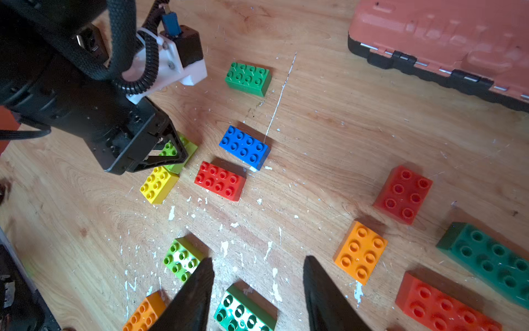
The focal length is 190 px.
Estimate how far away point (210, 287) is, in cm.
9.4
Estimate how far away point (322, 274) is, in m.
0.081
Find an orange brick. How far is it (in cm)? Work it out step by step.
Location: (360, 252)
Edge pixels: (347, 274), (371, 230)
Size in the image = √((371 - 347)² + (274 - 230)²) = 50 px
True size ≈ 4.8 cm
Depth = focal length · true size / size in the image = 190 · 4.8 / 50 = 18.2 cm
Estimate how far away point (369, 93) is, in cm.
24.0
